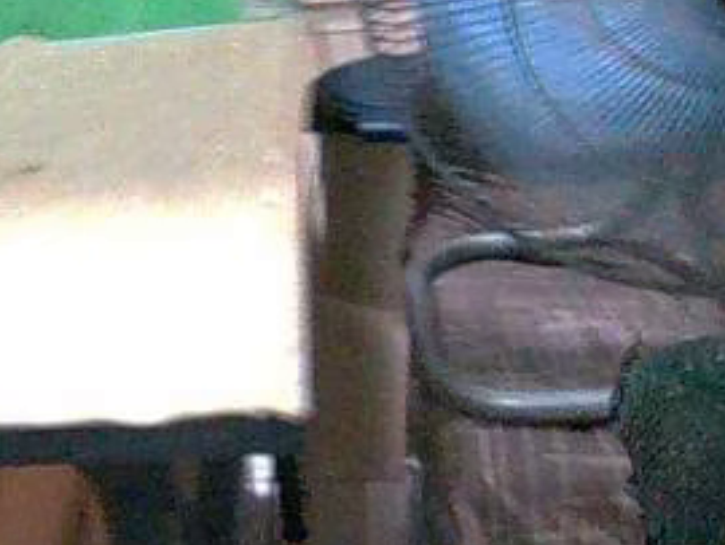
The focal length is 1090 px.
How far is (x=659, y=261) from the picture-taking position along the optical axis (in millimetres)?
816

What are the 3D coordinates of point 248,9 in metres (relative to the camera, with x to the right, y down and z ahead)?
(-0.060, -0.138, 0.570)

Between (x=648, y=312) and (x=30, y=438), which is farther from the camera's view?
(x=648, y=312)

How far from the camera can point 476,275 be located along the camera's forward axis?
2.719ft

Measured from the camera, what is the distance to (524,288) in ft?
2.66

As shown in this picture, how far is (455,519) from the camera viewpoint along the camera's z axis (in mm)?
706

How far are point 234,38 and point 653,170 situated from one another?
0.31 meters

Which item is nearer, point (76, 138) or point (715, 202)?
point (76, 138)

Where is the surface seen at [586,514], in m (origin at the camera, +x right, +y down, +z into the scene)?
(0.135, 0.149, 0.696)

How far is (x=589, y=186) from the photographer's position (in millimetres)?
764

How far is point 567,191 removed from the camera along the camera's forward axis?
2.553 feet

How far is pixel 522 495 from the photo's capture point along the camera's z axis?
69.4 centimetres

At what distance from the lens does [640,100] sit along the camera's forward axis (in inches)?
25.69

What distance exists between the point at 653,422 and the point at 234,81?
0.43 metres

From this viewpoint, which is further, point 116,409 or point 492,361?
point 492,361

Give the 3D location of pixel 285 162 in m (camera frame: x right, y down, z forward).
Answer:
(-0.031, -0.044, 0.434)

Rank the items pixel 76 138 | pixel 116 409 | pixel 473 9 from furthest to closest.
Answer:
pixel 473 9
pixel 76 138
pixel 116 409

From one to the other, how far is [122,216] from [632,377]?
32.2 cm

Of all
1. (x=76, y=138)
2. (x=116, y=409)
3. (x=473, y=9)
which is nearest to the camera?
(x=116, y=409)

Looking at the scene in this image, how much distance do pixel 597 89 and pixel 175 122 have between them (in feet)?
0.93

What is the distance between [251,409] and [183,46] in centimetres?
30.1

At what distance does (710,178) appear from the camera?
0.74 m

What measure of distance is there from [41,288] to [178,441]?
92 mm
